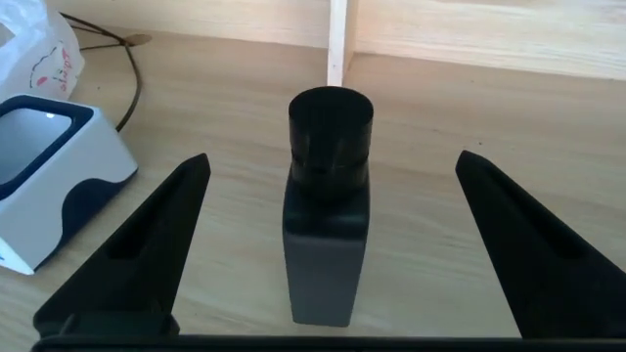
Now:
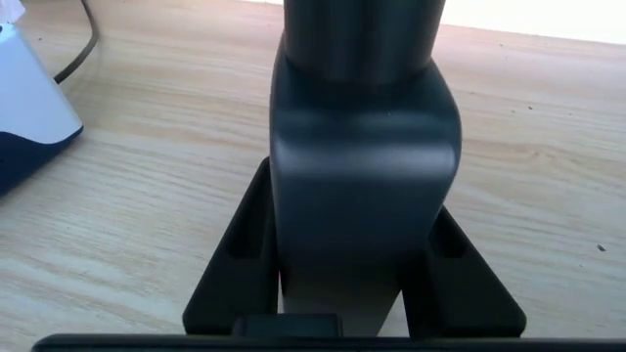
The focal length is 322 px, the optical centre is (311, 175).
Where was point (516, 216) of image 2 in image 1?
[449, 236]
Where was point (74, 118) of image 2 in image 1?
[132, 162]
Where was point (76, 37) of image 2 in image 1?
[125, 84]
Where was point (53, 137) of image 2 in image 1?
[119, 177]
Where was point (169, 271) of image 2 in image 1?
[202, 273]
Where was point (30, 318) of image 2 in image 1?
hidden
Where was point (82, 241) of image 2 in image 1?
hidden
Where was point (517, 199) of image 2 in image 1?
[452, 223]
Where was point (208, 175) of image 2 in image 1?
[227, 204]
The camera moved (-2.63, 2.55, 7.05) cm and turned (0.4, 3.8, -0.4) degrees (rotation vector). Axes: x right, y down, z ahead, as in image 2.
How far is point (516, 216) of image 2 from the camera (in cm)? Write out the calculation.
Match in image 1: (449, 236)
Lens distortion: small
Corrected for the turn = (449, 236) rotated by (-0.4, -3.8, 0.4) degrees = (424, 238)
Parallax in x = 424 − 516 = -92 px
Pixels from centre = 424 − 311 = 113 px
Depth = (focal length × move right − pixels from centre × move ahead) / parallax = (322 × (-2.63) − 113 × 7.05) / (-92) = (-846.86 − 796.65) / (-92) = -1643.51 / (-92) = 17.9 cm
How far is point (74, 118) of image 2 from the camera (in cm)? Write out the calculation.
Match in image 1: (132, 162)
Lens distortion: small
Corrected for the turn = (132, 162) rotated by (-0.4, -3.8, 0.4) degrees = (103, 162)
Parallax in y = 162 − 118 = 44 px
Pixels from centre = 162 − 175 = -13 px
Depth = (focal length × move down − pixels from centre × move ahead) / parallax = (322 × 2.55 − (-13) × 7.05) / 44 = (821.1 − (-91.65)) / 44 = 912.75 / 44 = 20.7 cm
